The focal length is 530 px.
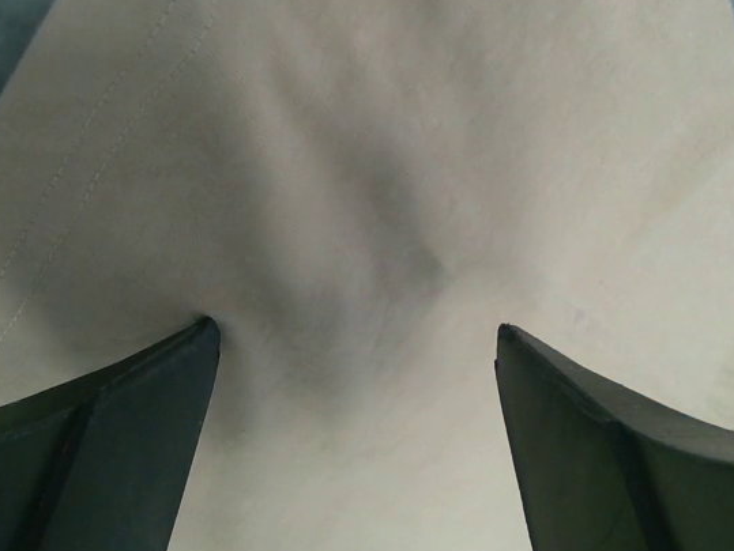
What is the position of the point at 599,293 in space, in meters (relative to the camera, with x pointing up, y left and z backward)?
(-0.008, -0.101, -0.229)

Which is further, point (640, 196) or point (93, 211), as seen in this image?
point (640, 196)

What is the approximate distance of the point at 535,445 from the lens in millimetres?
111

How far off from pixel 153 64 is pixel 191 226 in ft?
0.12

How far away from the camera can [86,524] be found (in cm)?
8.5

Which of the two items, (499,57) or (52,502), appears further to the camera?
(499,57)

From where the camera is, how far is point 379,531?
0.26 meters

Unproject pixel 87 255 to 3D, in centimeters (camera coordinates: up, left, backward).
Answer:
(0.5, 6.5, -12.3)

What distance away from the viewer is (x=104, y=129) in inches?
4.38

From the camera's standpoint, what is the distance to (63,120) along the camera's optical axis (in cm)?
10.7

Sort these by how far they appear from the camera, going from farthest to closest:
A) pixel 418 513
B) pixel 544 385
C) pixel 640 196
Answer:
pixel 418 513, pixel 640 196, pixel 544 385

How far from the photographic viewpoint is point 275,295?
15.2 cm

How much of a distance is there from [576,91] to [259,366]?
0.13 metres

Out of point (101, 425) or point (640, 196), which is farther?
point (640, 196)

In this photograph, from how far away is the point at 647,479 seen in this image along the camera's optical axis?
0.216 feet

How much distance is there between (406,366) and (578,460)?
4.43 inches

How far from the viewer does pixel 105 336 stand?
0.14 meters

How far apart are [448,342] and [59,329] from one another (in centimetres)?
12.9

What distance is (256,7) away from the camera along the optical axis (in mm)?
111

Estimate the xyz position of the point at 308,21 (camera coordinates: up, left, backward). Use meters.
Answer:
(0.056, 0.013, -0.117)

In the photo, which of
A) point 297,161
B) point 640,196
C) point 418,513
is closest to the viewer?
point 297,161

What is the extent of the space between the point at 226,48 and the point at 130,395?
74 mm

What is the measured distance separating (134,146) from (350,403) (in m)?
0.12
